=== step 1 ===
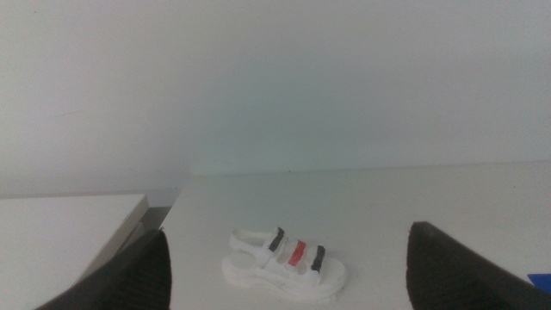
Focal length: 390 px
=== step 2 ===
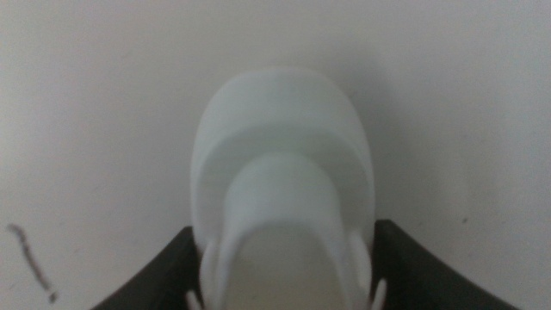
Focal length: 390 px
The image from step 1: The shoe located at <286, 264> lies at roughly 14.9 inches from the camera.
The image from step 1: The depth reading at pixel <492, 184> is 22.3 inches.
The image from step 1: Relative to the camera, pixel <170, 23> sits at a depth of 22.7 inches.
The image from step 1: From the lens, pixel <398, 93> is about 23.5 inches away.
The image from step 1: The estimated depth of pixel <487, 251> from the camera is 17.0 inches.
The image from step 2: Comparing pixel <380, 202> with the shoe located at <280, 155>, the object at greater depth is pixel <380, 202>.
